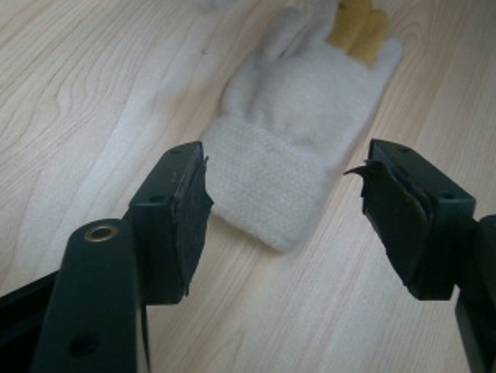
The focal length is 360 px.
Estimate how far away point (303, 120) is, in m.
0.201
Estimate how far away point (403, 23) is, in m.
0.281
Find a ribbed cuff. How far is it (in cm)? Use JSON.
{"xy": [268, 179], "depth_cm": 19.0}
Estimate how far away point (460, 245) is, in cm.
7.8
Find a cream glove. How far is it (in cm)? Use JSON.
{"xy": [303, 94], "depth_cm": 20.5}
